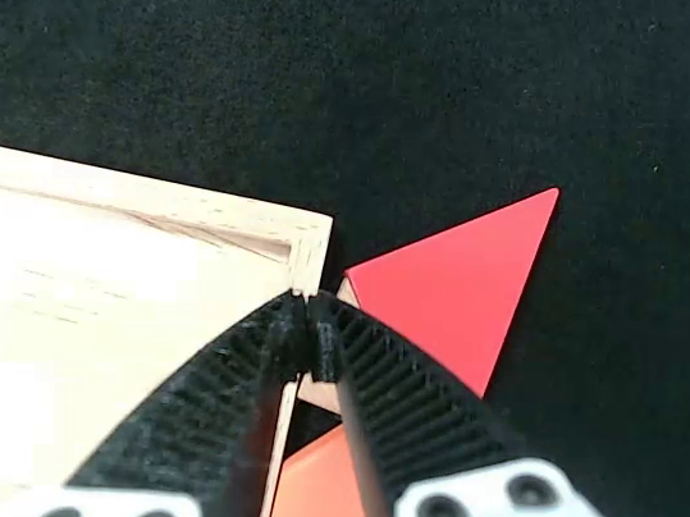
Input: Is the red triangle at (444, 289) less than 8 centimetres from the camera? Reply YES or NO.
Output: NO
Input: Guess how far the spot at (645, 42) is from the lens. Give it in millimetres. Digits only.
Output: 184
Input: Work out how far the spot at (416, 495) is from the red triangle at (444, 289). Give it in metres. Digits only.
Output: 0.090
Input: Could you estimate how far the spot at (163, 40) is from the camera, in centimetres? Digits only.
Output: 17.0
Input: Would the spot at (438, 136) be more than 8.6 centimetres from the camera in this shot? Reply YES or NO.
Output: YES
